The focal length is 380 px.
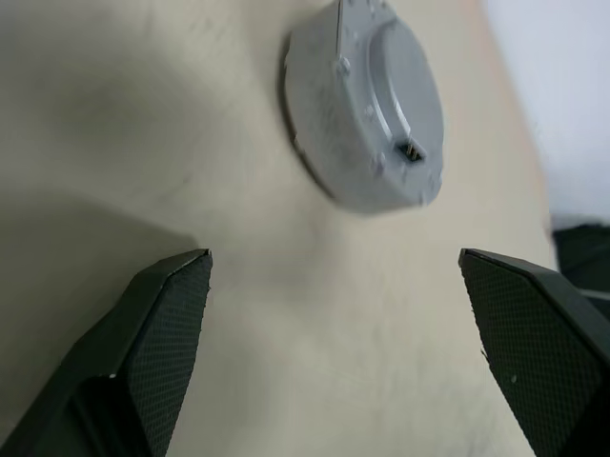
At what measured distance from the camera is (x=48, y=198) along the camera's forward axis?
73mm

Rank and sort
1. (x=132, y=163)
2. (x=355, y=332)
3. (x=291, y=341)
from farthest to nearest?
1. (x=355, y=332)
2. (x=291, y=341)
3. (x=132, y=163)

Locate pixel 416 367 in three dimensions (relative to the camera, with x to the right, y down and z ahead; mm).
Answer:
(53, 65, 176)

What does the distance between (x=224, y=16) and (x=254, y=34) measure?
0.040 ft

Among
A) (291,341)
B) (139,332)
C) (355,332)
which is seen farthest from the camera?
(355,332)

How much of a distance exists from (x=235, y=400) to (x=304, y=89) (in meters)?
0.095

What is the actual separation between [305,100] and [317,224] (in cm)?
4.3

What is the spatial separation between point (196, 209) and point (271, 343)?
0.147ft

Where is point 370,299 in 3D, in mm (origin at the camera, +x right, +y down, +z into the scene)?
(27, 29, 157)

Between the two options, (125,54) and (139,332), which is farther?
(125,54)

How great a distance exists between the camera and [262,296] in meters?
0.112

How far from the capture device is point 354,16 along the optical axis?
0.401ft

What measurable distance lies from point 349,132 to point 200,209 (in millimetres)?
52

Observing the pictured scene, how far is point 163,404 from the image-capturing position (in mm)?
69

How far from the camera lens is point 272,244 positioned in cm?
11.8

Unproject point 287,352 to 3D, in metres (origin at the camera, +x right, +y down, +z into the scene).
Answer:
(-0.005, 0.038, 0.116)

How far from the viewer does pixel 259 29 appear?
127 mm

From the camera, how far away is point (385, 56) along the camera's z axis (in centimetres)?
12.3

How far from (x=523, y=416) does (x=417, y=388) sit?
10.7 centimetres

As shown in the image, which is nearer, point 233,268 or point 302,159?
point 233,268

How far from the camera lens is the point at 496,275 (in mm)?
84

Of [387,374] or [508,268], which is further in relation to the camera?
[387,374]

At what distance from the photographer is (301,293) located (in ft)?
0.410
